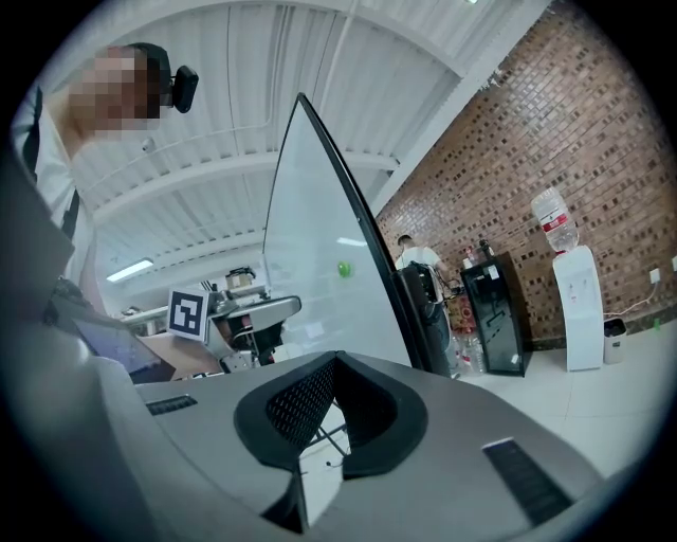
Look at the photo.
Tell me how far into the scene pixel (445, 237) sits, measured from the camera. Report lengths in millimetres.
Around 2047 millimetres.
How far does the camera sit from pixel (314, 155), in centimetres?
Around 35.8 centimetres.
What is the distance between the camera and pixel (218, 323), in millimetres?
Around 167 millimetres.
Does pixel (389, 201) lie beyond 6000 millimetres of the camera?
No.
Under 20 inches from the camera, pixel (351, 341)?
Yes.
